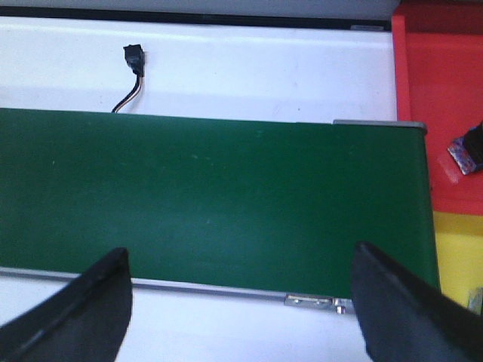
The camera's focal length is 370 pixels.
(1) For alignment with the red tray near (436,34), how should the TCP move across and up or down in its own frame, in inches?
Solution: 8.9 in to the right, 2.7 in up
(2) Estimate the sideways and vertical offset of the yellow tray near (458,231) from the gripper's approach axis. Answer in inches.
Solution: 7.8 in to the right, 4.0 in down
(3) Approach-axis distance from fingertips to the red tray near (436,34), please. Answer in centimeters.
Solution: About 37.3 cm
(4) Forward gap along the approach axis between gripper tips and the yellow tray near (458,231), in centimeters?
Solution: About 20.7 cm
